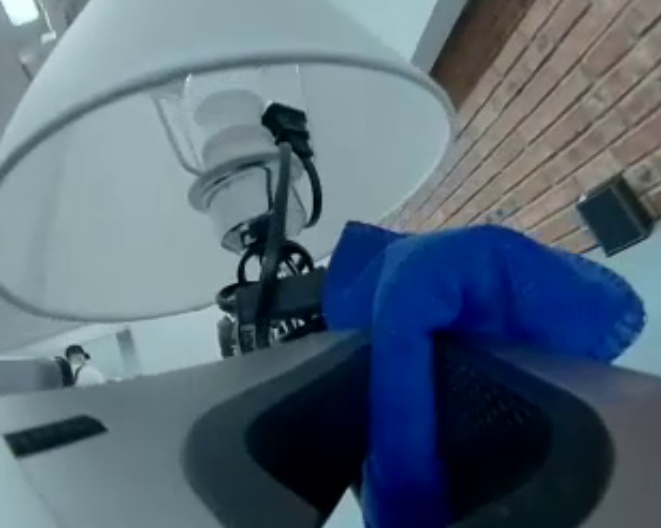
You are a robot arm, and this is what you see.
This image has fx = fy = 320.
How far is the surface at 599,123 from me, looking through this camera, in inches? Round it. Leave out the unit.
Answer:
18
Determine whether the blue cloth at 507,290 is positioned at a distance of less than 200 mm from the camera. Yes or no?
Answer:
Yes
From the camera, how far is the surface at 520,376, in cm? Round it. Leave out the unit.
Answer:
7
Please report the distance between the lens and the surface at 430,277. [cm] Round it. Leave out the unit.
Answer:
9
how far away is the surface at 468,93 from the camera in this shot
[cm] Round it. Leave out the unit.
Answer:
77
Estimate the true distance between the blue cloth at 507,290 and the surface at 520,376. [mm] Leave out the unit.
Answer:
27
